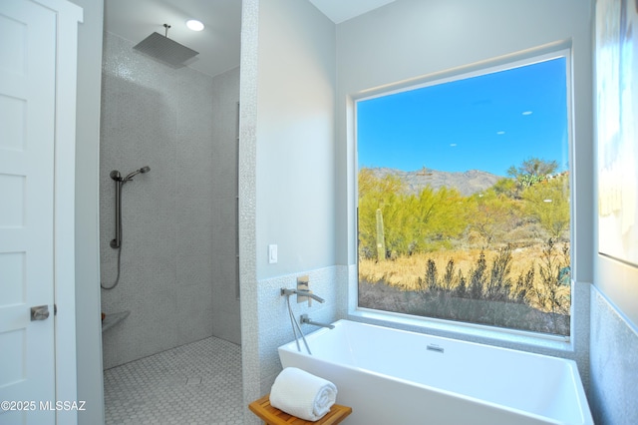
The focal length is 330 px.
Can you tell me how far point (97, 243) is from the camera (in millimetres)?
1889

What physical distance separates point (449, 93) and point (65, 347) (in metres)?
2.97

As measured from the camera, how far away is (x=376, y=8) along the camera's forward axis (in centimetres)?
274

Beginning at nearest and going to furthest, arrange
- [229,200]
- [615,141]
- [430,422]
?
[615,141]
[430,422]
[229,200]

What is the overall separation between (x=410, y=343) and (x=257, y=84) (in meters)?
2.05

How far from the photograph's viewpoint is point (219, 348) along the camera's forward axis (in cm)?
360

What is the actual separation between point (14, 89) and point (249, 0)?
56.4 inches

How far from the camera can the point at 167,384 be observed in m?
2.83

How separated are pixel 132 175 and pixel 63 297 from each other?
174 cm

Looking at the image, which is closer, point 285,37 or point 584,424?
point 584,424

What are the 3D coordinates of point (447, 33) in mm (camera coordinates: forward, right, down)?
(2438, 938, -1311)

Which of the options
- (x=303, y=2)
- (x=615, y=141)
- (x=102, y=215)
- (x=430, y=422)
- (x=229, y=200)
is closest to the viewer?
(x=615, y=141)

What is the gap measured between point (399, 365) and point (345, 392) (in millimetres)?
655

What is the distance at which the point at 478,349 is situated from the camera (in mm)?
2084

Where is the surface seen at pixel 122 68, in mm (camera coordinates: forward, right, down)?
(3223, -1907, -1395)

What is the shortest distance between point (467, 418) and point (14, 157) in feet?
8.03

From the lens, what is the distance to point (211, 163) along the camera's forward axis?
157 inches

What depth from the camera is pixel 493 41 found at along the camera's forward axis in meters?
2.27

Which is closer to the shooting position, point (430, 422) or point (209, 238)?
point (430, 422)

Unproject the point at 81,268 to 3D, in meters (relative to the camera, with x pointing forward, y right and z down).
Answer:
(1.82, -1.30, 0.31)

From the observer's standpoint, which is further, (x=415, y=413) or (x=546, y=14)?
(x=546, y=14)

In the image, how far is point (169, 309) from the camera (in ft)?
11.6

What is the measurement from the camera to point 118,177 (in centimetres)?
312
